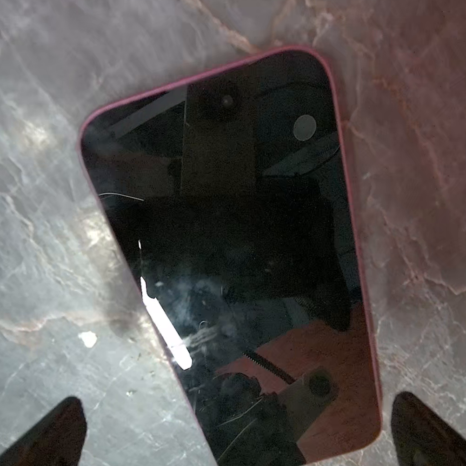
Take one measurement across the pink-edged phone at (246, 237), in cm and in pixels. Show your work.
Real size ≈ 14.5 cm
Opposite edges: (192, 77), (321, 459)
Size in the image = √((321 - 192)² + (459 - 77)²) = 403 px
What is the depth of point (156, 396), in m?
0.13
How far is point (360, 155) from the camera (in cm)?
10.0
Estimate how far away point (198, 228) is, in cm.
9.6
